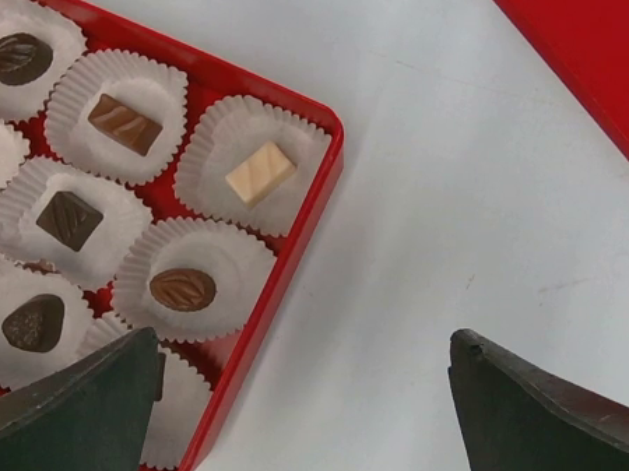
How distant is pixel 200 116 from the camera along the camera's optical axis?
0.305 m

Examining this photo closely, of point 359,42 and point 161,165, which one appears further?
point 359,42

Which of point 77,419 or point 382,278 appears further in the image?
point 382,278

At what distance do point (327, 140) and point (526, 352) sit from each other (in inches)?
6.21

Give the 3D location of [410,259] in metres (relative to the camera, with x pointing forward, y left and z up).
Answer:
(0.306, -0.053, -0.014)

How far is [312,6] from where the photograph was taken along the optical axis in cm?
32.7

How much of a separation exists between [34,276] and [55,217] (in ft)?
0.113

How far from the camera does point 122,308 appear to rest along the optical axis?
289mm

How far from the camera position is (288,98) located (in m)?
0.271

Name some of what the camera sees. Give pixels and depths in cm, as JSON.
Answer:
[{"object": "white crinkled paper cup", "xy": [165, 94], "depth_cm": 30.4}]

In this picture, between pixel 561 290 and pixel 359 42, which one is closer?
pixel 561 290

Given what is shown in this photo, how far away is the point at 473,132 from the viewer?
12.33 inches

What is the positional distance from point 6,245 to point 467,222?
25.7 cm

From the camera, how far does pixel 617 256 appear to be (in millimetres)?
300

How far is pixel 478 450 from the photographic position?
12.0cm

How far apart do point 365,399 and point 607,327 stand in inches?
5.41

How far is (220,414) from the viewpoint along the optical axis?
267 mm

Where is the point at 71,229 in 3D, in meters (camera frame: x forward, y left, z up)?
(0.301, 0.135, 0.003)
